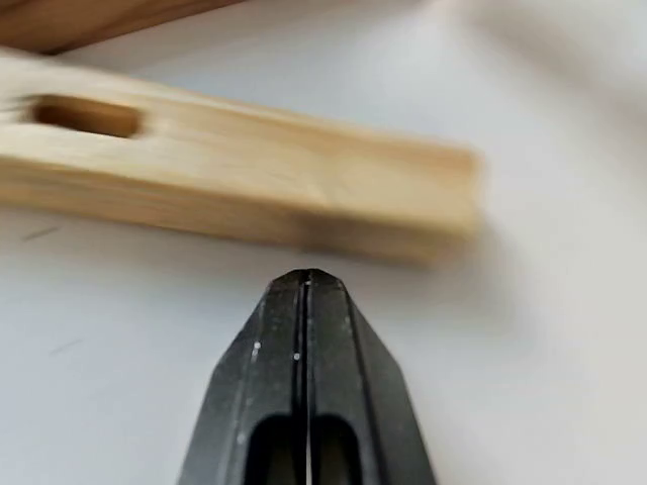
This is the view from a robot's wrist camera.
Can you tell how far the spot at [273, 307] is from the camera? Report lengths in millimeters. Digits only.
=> 73
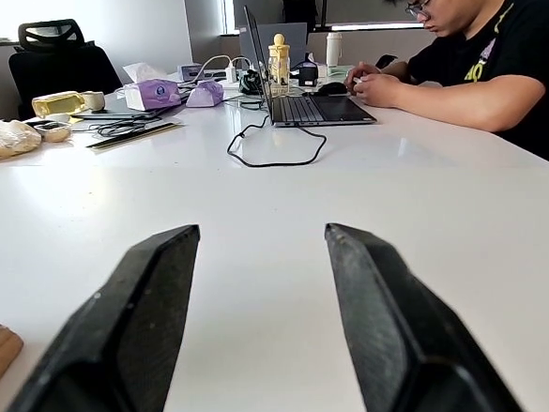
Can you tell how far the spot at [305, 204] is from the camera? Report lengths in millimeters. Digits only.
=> 354
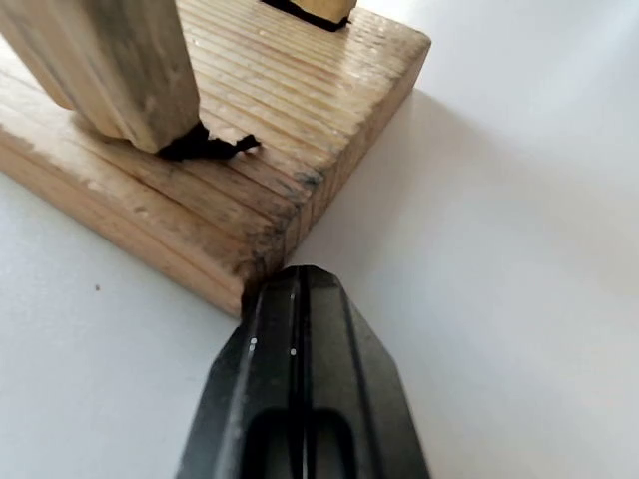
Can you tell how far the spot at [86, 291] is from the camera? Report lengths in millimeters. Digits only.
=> 89
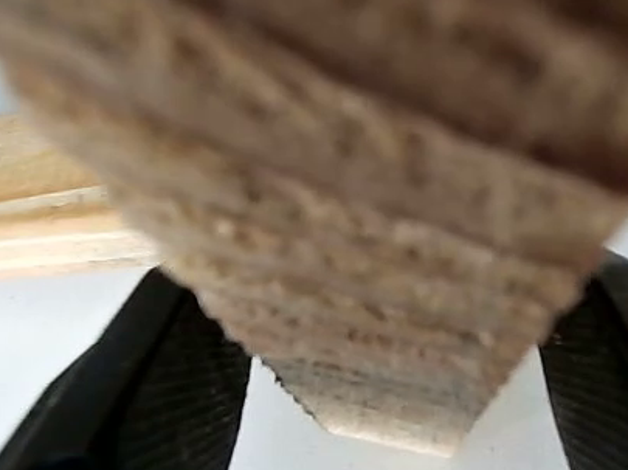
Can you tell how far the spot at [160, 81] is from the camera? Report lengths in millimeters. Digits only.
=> 52
